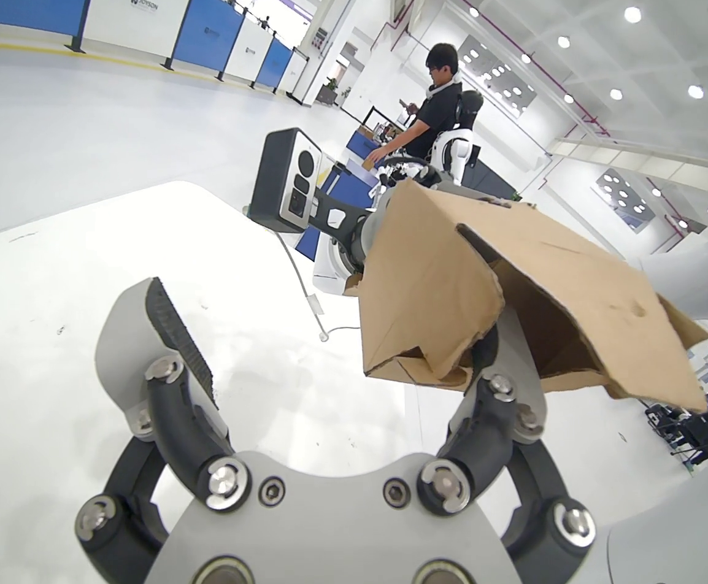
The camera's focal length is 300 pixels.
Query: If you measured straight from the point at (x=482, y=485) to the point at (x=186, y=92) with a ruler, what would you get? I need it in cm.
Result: Approx. 430 cm.
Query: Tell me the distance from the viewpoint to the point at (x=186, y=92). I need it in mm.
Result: Approx. 3099 mm.
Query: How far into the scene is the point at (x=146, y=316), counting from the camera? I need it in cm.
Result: Approx. 8 cm.
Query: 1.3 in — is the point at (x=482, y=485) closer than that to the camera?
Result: Nope.
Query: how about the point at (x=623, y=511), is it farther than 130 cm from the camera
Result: Yep.
